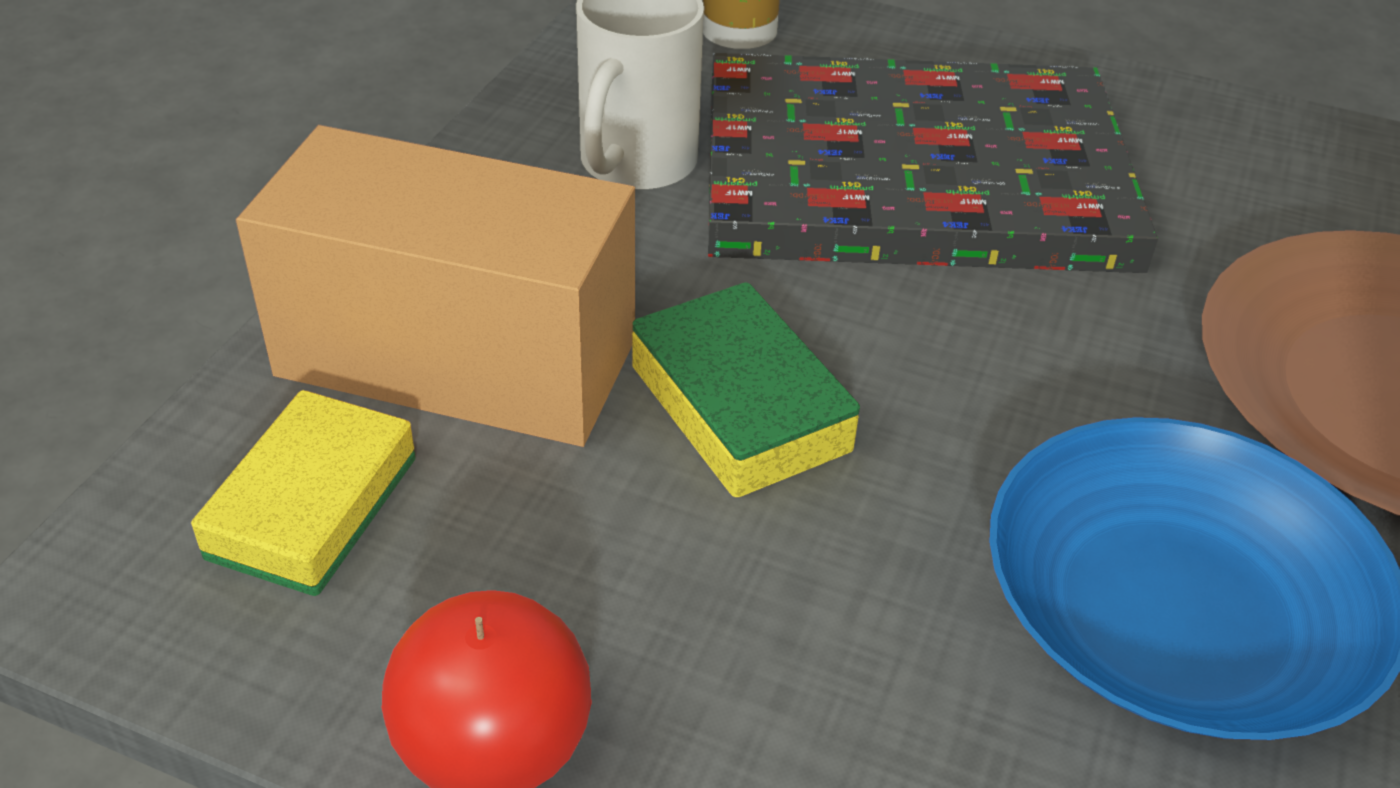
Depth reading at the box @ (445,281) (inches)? 25.2 inches
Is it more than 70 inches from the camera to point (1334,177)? No
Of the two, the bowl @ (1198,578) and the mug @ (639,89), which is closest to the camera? The bowl
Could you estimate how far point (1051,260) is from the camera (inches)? 31.4 inches
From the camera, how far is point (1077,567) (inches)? 25.2 inches
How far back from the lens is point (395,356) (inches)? 26.8 inches
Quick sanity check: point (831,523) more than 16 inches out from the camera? Yes
